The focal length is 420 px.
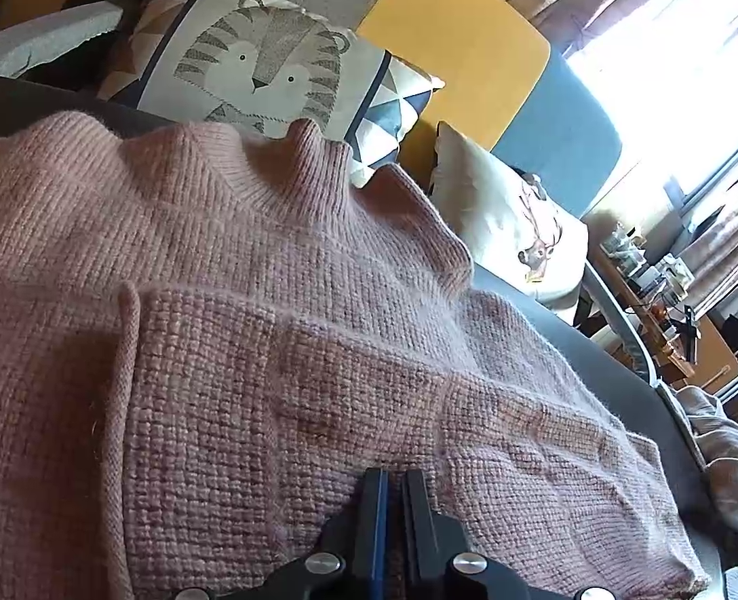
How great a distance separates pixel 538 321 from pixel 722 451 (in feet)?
1.551

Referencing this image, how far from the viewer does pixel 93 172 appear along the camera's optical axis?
0.138 meters

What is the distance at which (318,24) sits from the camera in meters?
0.560

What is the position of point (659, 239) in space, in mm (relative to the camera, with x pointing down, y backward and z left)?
(-313, -1454, -1227)

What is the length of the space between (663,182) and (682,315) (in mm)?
549

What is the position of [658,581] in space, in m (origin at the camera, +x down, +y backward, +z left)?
(0.144, -0.143, -0.157)

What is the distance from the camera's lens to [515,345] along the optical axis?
243 millimetres

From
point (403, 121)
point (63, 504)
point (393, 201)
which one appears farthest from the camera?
point (403, 121)

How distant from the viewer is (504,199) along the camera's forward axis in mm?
756

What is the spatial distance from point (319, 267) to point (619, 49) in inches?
48.95

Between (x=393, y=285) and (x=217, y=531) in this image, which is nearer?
(x=217, y=531)

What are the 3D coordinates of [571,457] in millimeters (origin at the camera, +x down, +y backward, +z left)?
(80, -189, -107)

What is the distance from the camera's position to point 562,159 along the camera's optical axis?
906mm

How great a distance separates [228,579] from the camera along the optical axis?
2.97 inches

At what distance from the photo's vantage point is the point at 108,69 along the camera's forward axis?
48.3 cm

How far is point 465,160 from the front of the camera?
739 millimetres

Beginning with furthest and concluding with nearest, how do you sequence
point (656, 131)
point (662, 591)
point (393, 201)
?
1. point (656, 131)
2. point (393, 201)
3. point (662, 591)

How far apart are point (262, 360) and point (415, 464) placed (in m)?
0.059

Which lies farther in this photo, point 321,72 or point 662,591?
point 321,72

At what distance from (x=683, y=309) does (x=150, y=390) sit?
1.710m

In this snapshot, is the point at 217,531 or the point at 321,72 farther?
the point at 321,72

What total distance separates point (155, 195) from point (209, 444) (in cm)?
10.7

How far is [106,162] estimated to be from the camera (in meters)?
0.146
